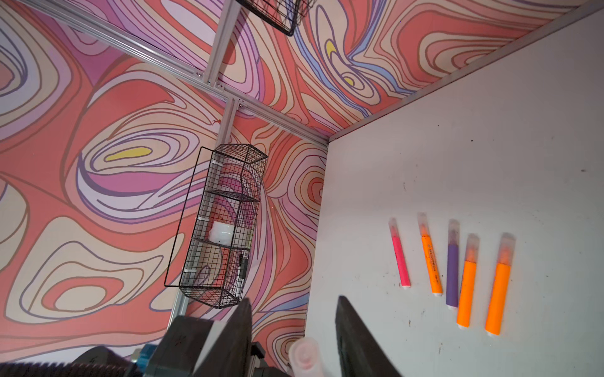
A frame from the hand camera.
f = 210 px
Compared with the pink pen @ column 399, row 258, is the orange pen @ column 498, row 294 further right or left in the photo?
right
Which lateral direction should the end effector move to get clear of the purple pen @ column 453, row 261?
left
